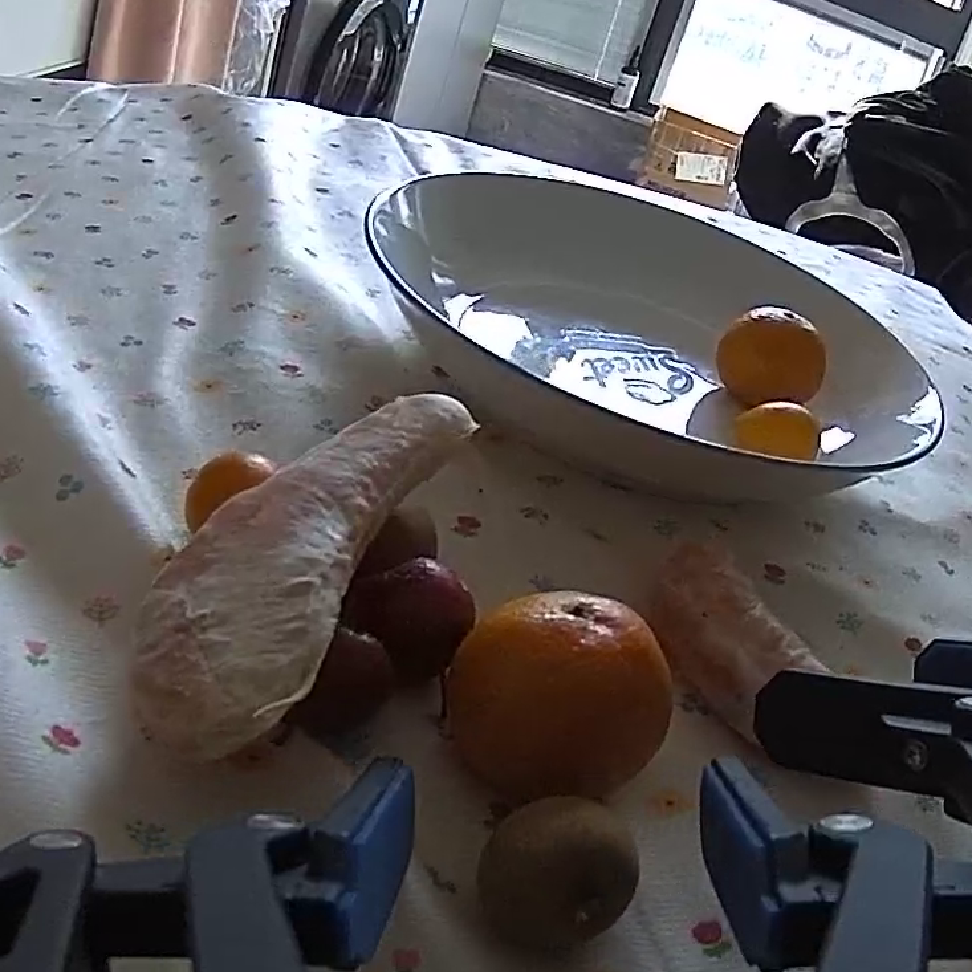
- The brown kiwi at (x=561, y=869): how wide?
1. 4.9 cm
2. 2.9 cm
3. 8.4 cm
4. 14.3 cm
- 2
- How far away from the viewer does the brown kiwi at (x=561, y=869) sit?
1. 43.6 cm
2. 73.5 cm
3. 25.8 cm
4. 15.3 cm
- 4
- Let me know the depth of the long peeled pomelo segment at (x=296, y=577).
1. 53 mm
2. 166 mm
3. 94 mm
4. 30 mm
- 2
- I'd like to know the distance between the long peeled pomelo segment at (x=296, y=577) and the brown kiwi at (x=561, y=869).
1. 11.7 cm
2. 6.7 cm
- 2
